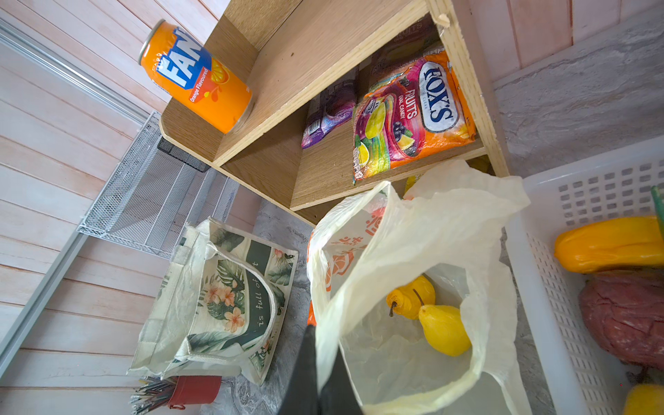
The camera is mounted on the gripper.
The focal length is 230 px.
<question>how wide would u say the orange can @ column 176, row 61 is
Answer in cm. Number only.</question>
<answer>6.0</answer>
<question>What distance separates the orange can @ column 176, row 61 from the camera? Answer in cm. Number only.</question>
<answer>24.1</answer>
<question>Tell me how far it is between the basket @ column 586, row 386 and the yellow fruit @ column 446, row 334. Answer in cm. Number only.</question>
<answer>11.2</answer>
